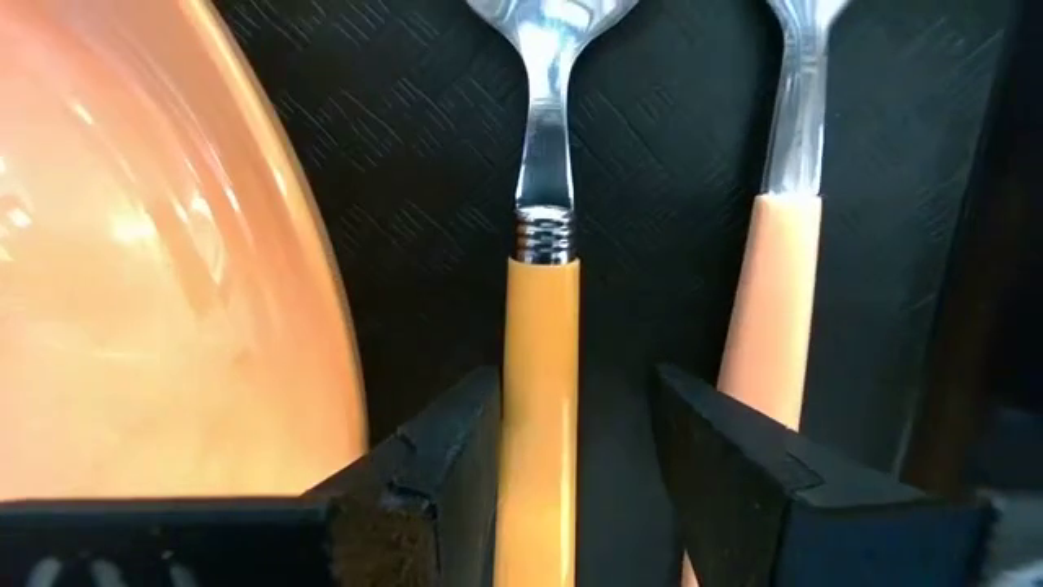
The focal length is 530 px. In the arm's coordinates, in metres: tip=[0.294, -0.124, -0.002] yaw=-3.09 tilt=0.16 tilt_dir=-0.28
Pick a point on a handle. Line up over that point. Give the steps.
Handle: at (541, 410)
Spot straight below the gripper: (583, 383)
Error right in the image ≈ -0.008 m
Error up in the image ≈ -0.004 m
Image right, in the arm's axes = (cos(yaw), sin(yaw)) = (cos(-3.09), sin(-3.09)) = (-0.999, -0.052)
Image up, in the arm's axes = (-sin(yaw), cos(yaw)) = (0.052, -0.999)
Move = error right * image right + error up * image up = -0.008 * (-0.999, -0.052) + (-0.004) * (0.052, -0.999) = (0.008, 0.004) m
Target = tip + move = (0.294, -0.124) + (0.008, 0.004) = (0.302, -0.120) m
Distance to move = sqrt(0.008^2 + 0.004^2) = 0.009 m
Already lined up (within 0.02 m)? 0.009 < 0.02, so yes
